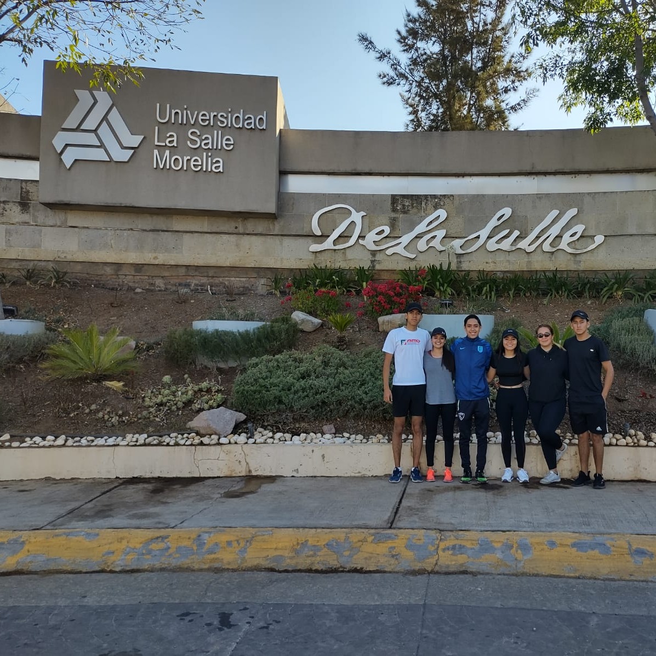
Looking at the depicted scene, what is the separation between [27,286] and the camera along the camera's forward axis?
12.0 metres

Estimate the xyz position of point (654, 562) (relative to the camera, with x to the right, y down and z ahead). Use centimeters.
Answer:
(214, 153, 404)

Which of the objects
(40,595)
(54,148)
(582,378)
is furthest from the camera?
(54,148)

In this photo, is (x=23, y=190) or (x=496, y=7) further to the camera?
(x=496, y=7)

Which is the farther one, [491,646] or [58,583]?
[58,583]

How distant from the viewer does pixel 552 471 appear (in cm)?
606

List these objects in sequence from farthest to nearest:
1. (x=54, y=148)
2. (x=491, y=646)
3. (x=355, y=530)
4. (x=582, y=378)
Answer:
(x=54, y=148) → (x=582, y=378) → (x=355, y=530) → (x=491, y=646)

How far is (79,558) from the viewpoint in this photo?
14.8 ft

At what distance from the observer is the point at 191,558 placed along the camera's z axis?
4414mm

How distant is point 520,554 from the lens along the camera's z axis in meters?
4.19

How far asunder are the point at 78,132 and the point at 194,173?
7.98 feet

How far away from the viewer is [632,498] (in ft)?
17.8

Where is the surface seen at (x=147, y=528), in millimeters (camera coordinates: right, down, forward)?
(-1415, 1570, 4832)

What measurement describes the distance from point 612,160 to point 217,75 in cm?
805

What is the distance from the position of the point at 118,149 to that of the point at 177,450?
25.4ft

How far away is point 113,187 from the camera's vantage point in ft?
40.1

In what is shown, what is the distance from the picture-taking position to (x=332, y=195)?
41.8ft

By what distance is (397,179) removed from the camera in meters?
12.7

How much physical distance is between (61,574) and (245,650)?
1890 millimetres

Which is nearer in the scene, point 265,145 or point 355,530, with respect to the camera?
point 355,530

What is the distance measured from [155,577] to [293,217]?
941 centimetres

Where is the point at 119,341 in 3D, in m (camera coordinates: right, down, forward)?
(-2.89, 0.19, 8.57)

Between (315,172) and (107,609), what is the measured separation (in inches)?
410
